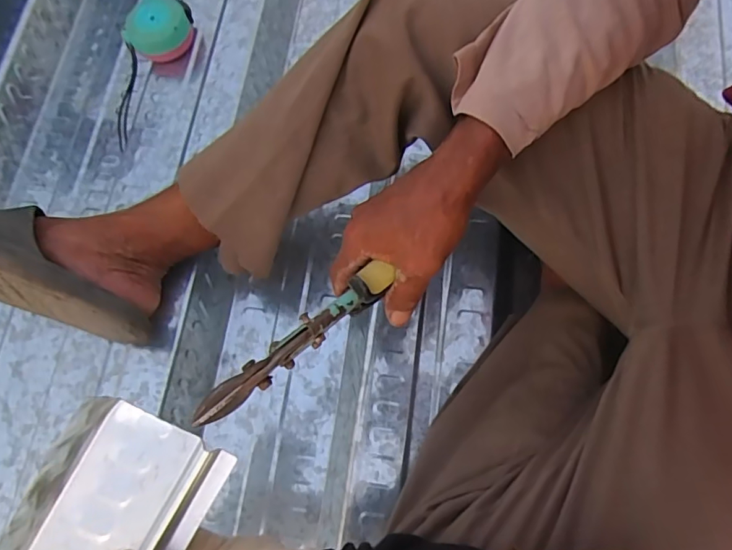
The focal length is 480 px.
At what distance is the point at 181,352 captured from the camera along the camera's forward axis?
50.4cm

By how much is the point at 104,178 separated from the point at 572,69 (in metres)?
0.555

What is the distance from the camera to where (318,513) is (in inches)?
19.25

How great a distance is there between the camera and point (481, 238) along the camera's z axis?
52.1 centimetres

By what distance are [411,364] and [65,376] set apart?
357 mm

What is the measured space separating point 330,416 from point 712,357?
0.353 meters

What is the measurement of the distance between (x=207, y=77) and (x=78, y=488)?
478 mm

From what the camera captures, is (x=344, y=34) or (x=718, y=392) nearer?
(x=718, y=392)

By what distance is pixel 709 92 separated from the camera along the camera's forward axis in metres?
0.569

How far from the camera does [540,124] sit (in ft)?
1.128

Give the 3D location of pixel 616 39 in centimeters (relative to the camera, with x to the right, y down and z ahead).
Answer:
(16.7, -15.7, 32.8)

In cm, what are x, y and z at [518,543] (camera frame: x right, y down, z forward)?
(10.5, 18.5, 32.1)

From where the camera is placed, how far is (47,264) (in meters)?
0.428

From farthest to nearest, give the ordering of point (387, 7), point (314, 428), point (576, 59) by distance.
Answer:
point (314, 428)
point (387, 7)
point (576, 59)

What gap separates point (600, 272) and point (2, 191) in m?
0.679

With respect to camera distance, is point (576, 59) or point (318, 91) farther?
point (318, 91)

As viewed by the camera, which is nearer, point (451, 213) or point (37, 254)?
point (451, 213)

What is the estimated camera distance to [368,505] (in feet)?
1.463

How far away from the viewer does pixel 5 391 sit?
53.5 cm

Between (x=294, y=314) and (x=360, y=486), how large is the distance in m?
0.207

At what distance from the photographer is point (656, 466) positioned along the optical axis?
1.093 ft

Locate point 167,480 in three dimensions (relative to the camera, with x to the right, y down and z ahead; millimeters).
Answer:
(-138, 143, 327)

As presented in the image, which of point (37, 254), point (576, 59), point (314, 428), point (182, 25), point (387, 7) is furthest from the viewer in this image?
point (182, 25)
